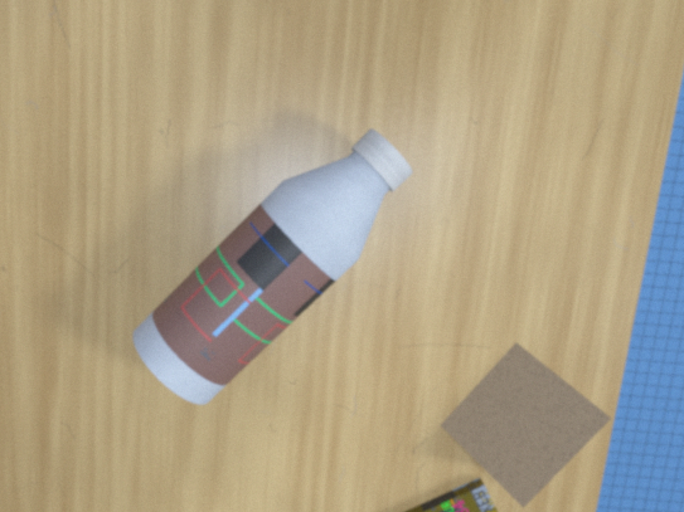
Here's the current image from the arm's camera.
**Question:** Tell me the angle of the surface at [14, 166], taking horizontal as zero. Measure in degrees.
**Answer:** 0

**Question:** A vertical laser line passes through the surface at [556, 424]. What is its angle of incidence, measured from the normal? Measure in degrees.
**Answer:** 43

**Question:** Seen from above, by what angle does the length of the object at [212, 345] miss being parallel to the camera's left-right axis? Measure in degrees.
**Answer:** 44

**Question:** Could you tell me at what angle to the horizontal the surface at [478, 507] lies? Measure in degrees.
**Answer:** 9

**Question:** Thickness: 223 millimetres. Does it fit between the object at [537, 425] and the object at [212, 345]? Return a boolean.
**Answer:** false

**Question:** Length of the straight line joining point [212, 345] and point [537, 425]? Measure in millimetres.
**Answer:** 180

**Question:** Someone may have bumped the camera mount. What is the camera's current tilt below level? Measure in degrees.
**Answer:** 82

